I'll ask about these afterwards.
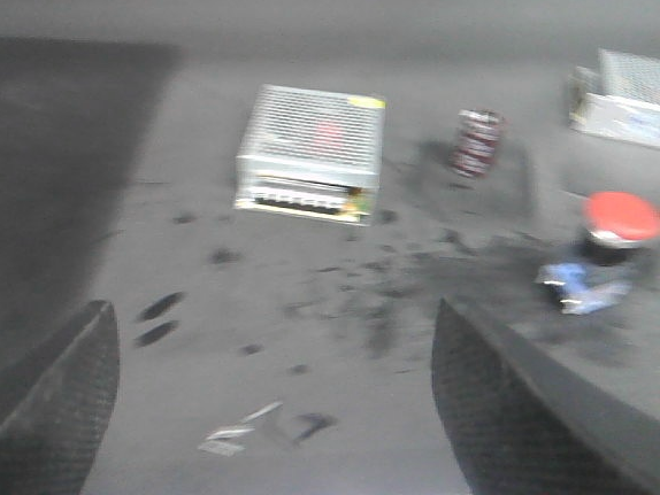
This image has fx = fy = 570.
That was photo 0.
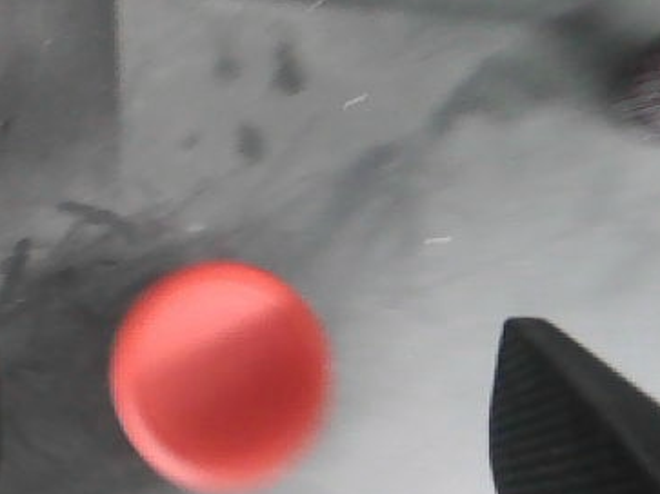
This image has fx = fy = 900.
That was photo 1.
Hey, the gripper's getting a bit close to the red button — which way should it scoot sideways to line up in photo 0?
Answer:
Right
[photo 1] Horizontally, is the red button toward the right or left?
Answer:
Left
